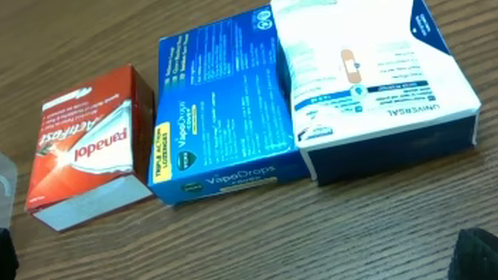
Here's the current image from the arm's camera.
Based on the image, should the gripper go right or left to steer clear of the red box located at (94, 146)?

Right.

Taking the blue box located at (225, 150) as the fixed target, in which direction, right or left, must the red box located at (94, 146) travel within the frame?

Right.

